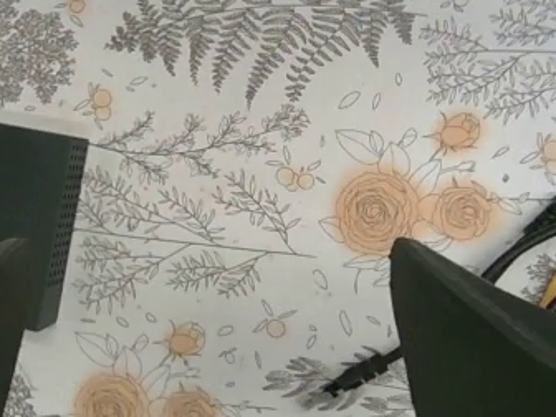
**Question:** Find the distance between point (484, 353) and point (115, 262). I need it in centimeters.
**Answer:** 26.1cm.

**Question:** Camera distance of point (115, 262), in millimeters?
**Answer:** 338mm.

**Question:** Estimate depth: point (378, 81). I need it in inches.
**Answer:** 12.9in.

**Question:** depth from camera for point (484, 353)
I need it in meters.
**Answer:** 0.105m.

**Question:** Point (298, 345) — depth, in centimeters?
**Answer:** 33.4cm.

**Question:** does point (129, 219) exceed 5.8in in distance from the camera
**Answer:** Yes.

